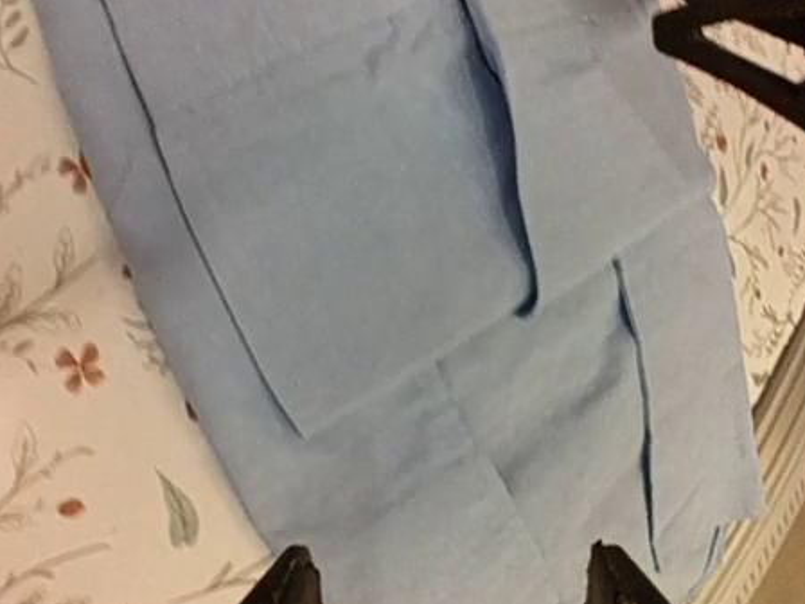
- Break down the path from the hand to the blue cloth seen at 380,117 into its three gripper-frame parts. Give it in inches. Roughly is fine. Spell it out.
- left by one inch, up by two inches, forward by five inches
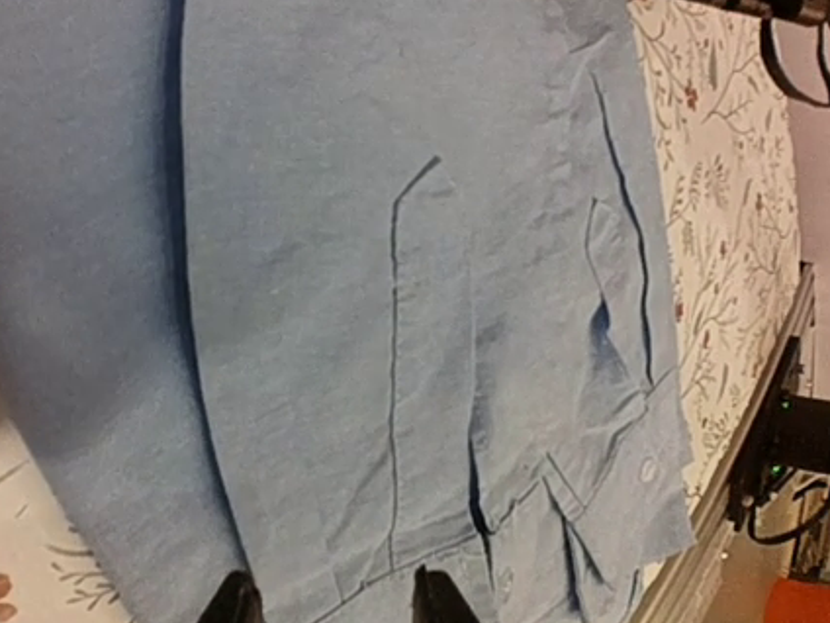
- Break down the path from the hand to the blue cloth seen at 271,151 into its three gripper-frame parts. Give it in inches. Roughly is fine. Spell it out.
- left by one inch, up by two inches, forward by three inches
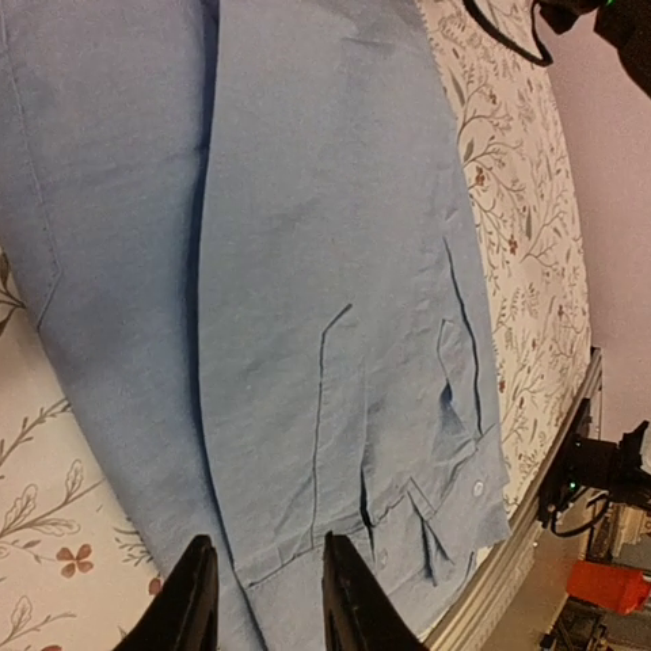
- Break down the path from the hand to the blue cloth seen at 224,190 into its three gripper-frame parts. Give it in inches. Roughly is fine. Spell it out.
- left by one inch, up by two inches, forward by four inches
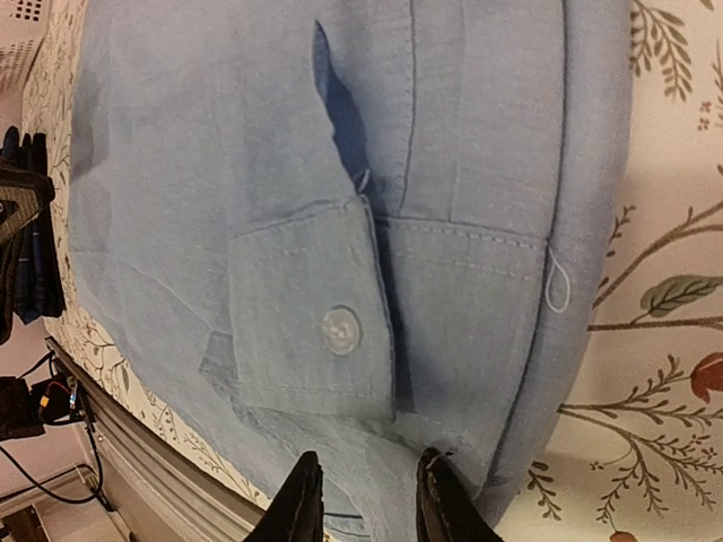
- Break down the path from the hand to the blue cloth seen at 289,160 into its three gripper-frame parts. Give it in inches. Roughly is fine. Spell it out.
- left by one inch, up by three inches, forward by two inches
